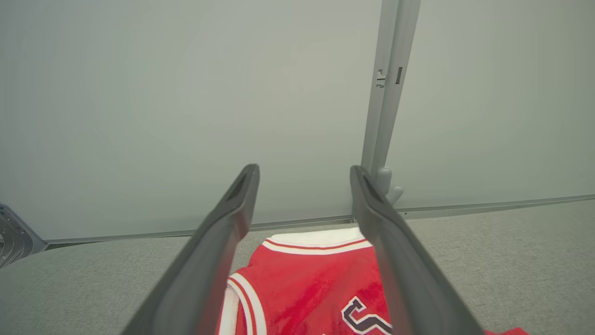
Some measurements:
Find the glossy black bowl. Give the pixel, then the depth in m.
not in the image

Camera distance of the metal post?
approx. 0.488m

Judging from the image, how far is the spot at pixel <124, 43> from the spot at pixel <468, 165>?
approx. 0.842m

